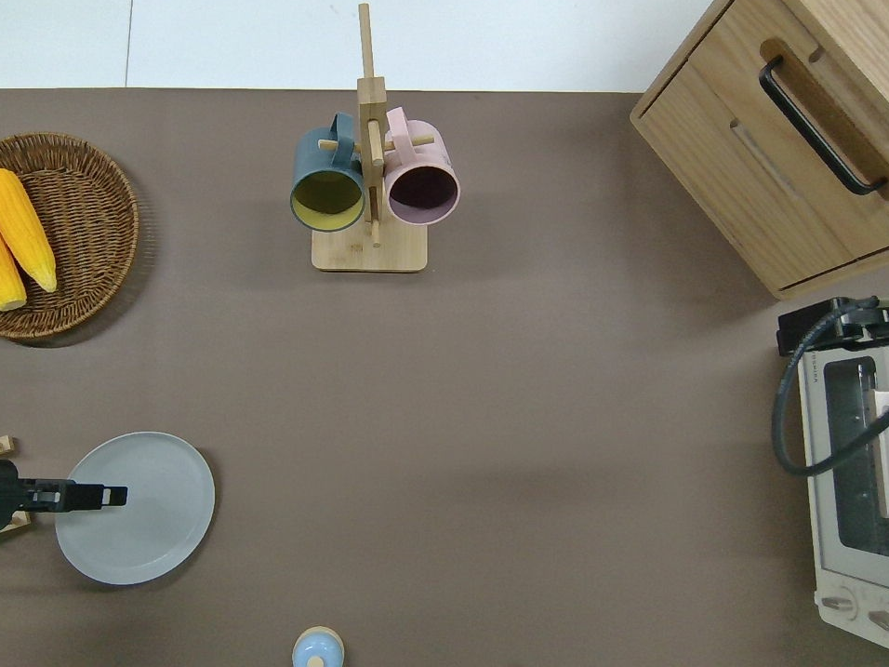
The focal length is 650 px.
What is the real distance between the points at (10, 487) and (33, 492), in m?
0.023
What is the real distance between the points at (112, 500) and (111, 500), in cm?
0.1
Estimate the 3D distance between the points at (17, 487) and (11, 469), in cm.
2.1
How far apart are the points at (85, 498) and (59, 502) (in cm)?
3.0
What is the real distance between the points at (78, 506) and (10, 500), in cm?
6.3
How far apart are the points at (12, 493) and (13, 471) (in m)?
0.024
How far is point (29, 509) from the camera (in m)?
0.680
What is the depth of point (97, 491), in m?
0.705
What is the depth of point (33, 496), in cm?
66.4
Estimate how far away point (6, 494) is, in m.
0.643
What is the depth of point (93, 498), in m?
0.703
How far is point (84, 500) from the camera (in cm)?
68.3
